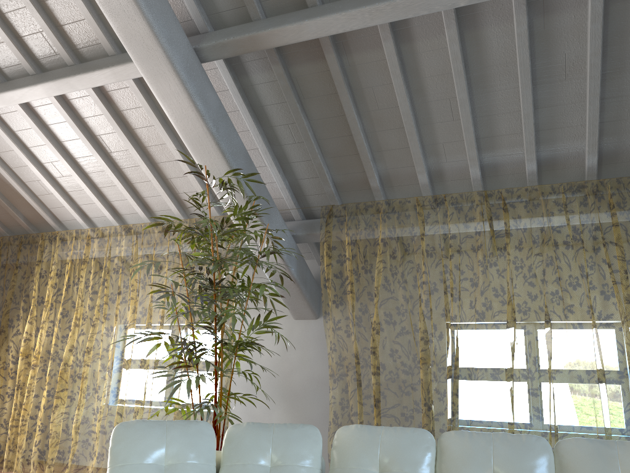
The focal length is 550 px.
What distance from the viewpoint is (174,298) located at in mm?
3510

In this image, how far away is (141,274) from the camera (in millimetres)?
14313

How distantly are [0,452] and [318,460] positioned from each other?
1511cm

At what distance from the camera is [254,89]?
435 cm

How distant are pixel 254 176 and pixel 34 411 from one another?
13087 mm

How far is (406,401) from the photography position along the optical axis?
10192 mm

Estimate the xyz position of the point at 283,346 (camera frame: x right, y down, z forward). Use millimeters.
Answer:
(-330, 1159, 5742)

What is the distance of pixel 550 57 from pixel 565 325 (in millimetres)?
6875

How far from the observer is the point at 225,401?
13.0 feet

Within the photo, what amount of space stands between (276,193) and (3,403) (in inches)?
532

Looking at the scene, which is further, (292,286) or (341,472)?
(292,286)

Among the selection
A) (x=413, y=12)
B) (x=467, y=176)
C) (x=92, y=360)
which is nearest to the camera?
(x=413, y=12)

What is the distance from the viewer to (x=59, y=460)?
531 inches

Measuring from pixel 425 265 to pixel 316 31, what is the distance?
7845 mm

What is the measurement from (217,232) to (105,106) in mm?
1733

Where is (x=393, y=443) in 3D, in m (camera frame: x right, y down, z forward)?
(0.35, 0.92, 2.44)

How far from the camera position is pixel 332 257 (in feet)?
39.7

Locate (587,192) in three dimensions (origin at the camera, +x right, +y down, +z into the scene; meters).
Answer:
(4.66, -0.76, 9.35)

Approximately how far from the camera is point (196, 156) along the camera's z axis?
13.9 ft

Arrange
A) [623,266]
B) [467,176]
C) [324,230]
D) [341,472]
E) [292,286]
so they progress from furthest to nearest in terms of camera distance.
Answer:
1. [623,266]
2. [324,230]
3. [292,286]
4. [467,176]
5. [341,472]

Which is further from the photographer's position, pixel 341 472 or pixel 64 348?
pixel 64 348

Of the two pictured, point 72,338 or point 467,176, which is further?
point 72,338

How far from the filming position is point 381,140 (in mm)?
4485
